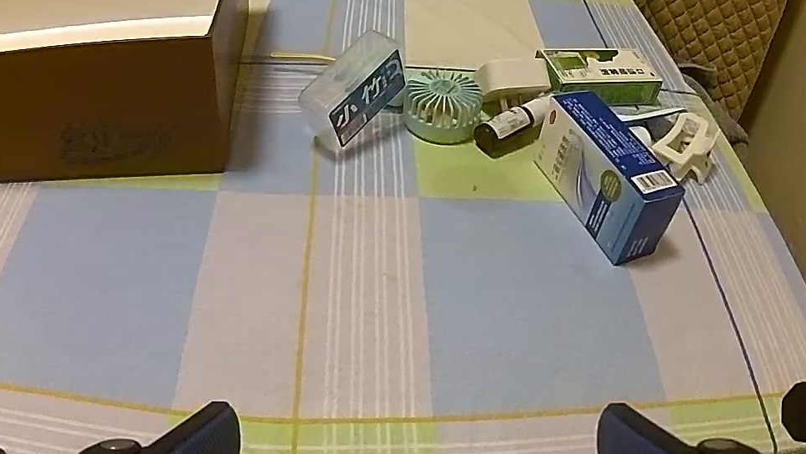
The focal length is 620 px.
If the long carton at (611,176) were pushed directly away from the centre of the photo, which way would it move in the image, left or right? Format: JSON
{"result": "right"}

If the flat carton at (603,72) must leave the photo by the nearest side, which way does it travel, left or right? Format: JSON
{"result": "right"}

